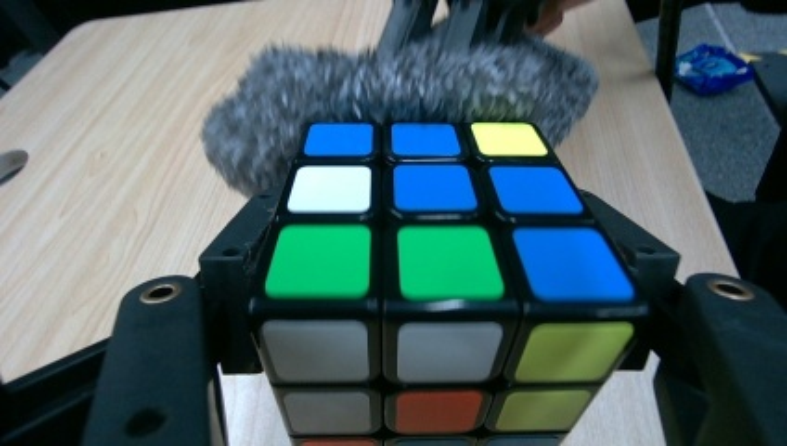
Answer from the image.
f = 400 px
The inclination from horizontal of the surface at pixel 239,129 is 33°.
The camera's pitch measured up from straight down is 37°.
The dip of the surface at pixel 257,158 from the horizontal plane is 54°.
